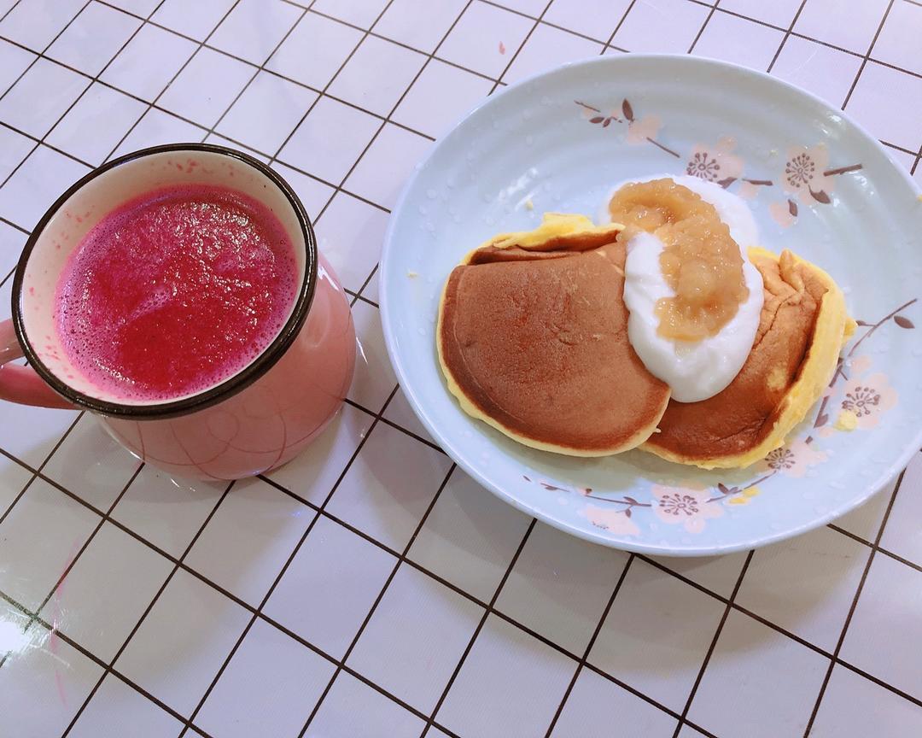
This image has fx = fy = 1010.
The depth gap between the dark brown mug rim at (226, 383) and the farther white yogurt dollop at (652, 285) is 0.046 meters.
Along the camera's viewing axis, the pink beverage is 0.307 meters out.
From where the picture was taken, the golden brown pancake top at (549, 346) is about 0.339 meters away.
Relative to the camera, the spot at (707, 454) sits at a depth of 0.337 meters.
